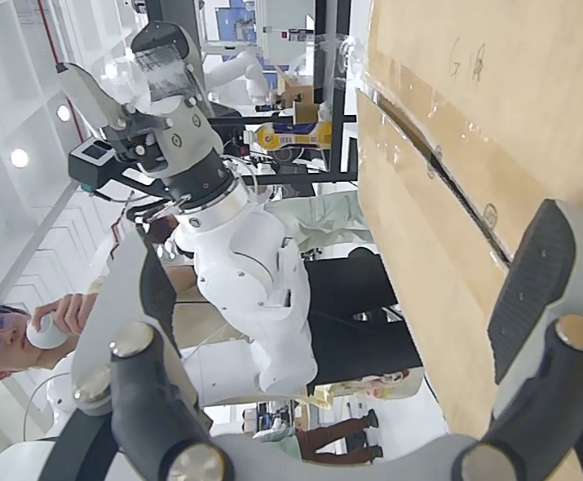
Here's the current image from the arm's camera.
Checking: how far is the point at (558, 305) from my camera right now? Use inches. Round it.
3
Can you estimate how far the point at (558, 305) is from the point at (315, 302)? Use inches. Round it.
39
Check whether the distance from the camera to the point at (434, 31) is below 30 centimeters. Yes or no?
yes
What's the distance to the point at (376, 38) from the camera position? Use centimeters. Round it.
27
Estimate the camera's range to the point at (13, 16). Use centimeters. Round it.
516
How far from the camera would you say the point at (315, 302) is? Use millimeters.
1043
